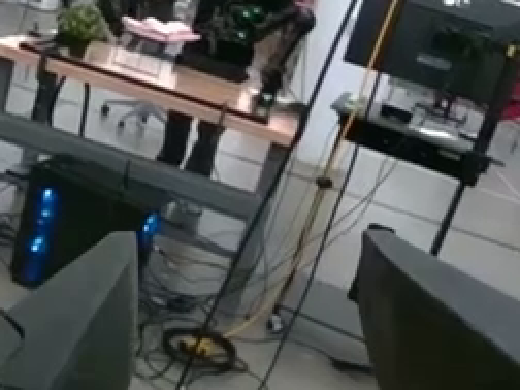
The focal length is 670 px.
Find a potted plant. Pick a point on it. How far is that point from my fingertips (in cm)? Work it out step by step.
Where the fingertips would meet: at (245, 257), depth ≈ 10.9 cm
Potted plant: at (83, 27), depth ≈ 261.5 cm
Ahead = object depth - fingertip depth = 261.5 - 10.9 = 250.6 cm
Right of the fingertips ≈ -39.1 cm
Down from the fingertips ≈ -47.6 cm
Distance = √(ahead² + right² + down²) = √(250.6² + (-39.1)² + (-47.6)²) = 258.1 cm
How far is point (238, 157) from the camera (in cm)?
277.9
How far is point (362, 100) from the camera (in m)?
2.41
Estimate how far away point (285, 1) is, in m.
2.92
